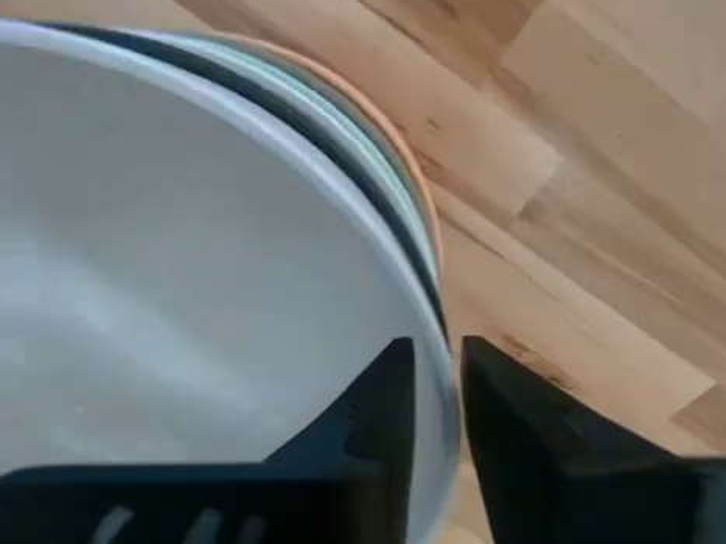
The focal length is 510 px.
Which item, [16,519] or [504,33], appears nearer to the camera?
[16,519]

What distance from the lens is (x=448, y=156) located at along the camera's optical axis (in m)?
0.233

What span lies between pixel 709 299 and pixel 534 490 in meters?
0.231

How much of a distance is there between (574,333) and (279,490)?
25.5 centimetres

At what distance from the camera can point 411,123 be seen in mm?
229

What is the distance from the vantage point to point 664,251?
0.233 meters

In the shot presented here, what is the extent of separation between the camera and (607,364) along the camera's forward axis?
0.266m

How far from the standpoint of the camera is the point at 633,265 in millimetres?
239

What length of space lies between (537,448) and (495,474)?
2.1 centimetres

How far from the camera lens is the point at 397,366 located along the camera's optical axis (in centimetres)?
8.9

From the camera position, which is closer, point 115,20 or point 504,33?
point 504,33

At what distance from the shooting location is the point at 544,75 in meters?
0.209

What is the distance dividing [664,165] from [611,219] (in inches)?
1.27

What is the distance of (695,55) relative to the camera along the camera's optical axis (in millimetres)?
195

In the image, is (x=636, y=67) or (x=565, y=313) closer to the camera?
(x=636, y=67)

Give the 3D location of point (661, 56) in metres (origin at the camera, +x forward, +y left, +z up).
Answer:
(0.198, -0.122, 0.088)

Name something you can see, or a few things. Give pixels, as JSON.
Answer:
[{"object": "top white bowl", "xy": [123, 286]}]

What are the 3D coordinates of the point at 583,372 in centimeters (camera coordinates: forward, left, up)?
(27.0, -12.1, -5.5)
